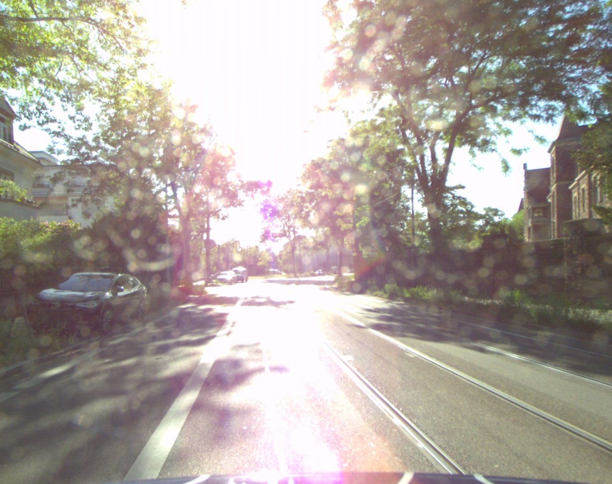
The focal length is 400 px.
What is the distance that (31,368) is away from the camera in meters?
6.52

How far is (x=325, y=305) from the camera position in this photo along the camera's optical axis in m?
17.8

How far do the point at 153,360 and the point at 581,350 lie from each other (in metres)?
8.48

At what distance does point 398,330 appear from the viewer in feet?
35.2

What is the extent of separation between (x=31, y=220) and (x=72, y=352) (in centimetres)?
1584

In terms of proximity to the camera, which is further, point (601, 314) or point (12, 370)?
point (601, 314)

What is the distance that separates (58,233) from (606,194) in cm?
2796

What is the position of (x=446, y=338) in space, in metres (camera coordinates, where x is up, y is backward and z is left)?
(-2.35, -9.75, -3.35)

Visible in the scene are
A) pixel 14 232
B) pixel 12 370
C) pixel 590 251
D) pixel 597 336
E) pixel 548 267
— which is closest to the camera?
pixel 12 370

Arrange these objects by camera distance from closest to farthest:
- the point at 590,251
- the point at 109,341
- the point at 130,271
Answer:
the point at 109,341 < the point at 590,251 < the point at 130,271

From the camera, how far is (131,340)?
9.75 m

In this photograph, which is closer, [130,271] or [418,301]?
[418,301]

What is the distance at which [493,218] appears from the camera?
79.5 meters

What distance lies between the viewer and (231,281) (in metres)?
43.0

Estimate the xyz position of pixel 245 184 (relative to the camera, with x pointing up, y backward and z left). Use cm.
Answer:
(551, -3868, 607)

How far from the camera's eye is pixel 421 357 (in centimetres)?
748

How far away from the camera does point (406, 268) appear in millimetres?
27988

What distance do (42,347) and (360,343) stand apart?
21.4 ft

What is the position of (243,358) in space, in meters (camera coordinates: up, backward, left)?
(-2.23, -7.33, 1.23)

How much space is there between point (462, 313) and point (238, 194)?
28.7 metres

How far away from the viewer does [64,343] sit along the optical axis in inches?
326

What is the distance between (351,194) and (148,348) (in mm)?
21271

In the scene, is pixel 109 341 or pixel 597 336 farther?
pixel 109 341
